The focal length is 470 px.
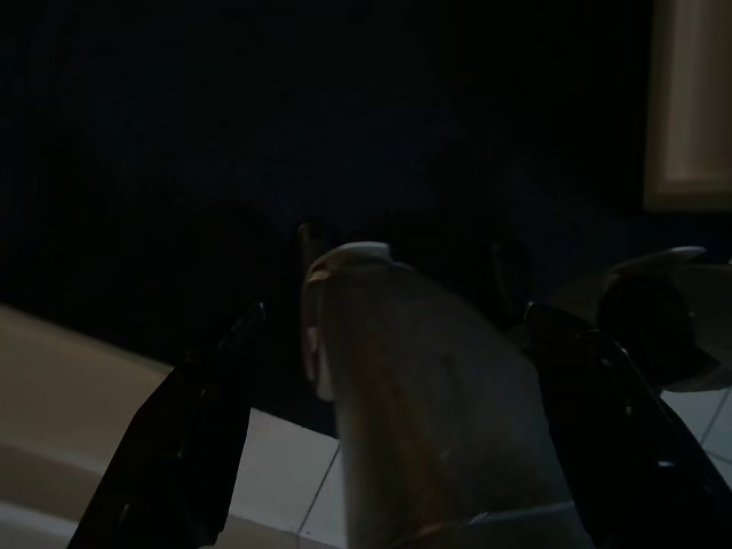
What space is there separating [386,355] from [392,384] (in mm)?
14

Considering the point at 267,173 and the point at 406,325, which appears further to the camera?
the point at 267,173

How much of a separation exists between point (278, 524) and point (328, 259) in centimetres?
58.2

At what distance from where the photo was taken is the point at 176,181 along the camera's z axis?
1.922 feet

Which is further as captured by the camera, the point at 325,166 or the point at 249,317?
the point at 325,166

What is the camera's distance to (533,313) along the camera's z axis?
10.4cm

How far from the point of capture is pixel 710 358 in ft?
1.024

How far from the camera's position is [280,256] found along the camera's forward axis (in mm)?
625

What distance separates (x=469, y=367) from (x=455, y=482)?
3.8 centimetres

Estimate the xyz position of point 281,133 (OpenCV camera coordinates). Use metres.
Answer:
(-0.111, -0.177, 0.589)

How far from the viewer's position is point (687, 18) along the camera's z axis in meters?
0.632

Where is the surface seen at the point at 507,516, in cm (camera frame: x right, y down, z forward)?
(2.9, 5.1, 9.7)

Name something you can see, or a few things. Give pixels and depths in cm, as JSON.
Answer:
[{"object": "pale cylindrical container", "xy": [423, 423], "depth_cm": 12.0}]

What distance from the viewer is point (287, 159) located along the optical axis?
0.597 metres

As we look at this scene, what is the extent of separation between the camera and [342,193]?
0.614 metres

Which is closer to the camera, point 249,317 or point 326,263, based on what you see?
point 249,317

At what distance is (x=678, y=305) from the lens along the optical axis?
1.090 feet

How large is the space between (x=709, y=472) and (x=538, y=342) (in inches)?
1.57
